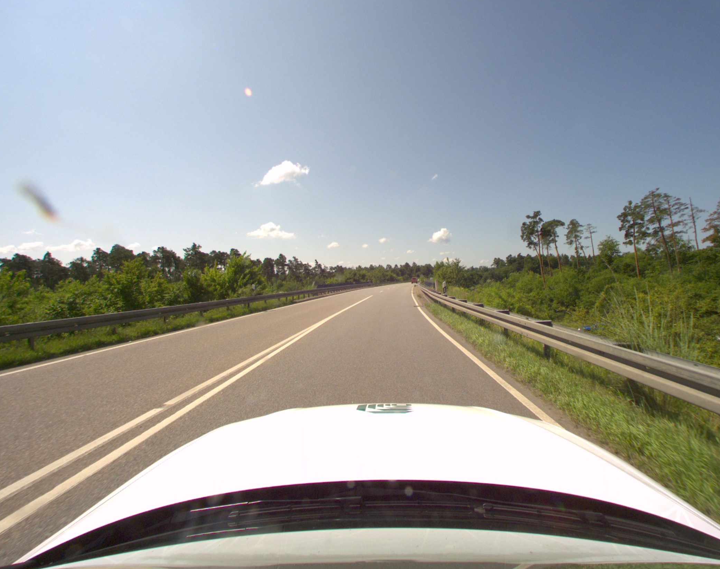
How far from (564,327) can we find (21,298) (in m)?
14.6

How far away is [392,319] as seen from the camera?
40.6ft

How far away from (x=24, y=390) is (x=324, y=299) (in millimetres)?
20346

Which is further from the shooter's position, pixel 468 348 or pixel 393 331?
pixel 393 331

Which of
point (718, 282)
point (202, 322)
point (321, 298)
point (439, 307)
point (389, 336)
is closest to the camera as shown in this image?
point (389, 336)

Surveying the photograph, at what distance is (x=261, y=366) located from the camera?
6.17 meters

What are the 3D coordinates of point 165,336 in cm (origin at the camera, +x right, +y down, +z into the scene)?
(-552, 147, 995)

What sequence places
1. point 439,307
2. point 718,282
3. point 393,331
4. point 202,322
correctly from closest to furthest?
point 393,331 < point 202,322 < point 439,307 < point 718,282

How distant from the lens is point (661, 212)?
5826 cm

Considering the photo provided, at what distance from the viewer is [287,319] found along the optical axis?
1345 cm

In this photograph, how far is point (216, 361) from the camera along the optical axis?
21.4ft

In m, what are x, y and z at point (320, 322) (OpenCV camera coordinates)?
(-1.39, 1.34, 12.01)

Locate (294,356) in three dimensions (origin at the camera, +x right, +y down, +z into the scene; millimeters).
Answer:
(-1296, 1416, 6805)

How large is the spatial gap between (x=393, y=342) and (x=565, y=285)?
220 feet

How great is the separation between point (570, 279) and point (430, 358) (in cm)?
6944

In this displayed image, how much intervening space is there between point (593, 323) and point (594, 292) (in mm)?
61929

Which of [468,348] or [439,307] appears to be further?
[439,307]

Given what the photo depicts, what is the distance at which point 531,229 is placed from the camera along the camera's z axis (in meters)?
75.0

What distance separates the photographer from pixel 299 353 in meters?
7.14

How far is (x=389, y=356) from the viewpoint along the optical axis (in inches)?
265

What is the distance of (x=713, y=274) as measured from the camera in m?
55.0

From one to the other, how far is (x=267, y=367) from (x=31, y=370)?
4.29 m

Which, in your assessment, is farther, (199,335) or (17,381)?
(199,335)
